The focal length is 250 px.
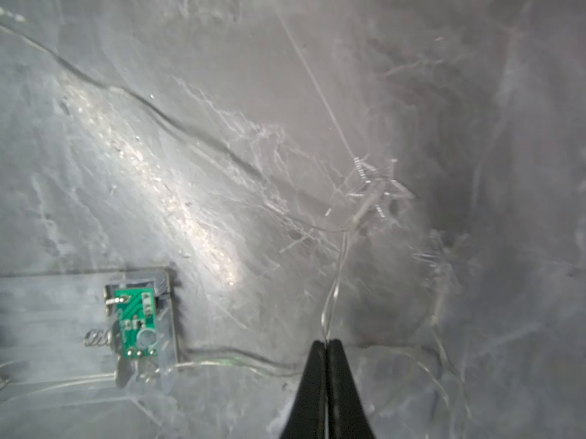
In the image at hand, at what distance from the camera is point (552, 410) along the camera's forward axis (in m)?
0.14

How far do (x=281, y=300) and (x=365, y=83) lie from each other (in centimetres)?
10.4

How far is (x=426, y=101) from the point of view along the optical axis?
0.11 m

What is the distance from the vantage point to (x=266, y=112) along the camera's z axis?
0.11m

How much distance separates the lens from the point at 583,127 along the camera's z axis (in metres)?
0.11

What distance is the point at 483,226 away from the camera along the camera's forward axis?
0.399 feet

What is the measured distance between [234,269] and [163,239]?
0.110 ft

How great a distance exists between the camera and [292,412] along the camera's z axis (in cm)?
6.8

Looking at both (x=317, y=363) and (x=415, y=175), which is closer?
(x=317, y=363)

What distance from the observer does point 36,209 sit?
4.47 inches

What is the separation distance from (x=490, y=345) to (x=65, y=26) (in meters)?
0.25

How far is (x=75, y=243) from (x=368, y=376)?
0.15 m

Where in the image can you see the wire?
[332, 296]

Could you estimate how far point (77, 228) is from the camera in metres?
0.12

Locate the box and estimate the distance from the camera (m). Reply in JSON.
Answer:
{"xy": [135, 323], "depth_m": 0.119}

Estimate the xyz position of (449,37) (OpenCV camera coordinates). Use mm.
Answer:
(73, -79, 106)

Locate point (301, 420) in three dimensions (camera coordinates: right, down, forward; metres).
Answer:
(0.003, 0.048, 0.064)

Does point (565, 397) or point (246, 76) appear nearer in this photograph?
point (246, 76)
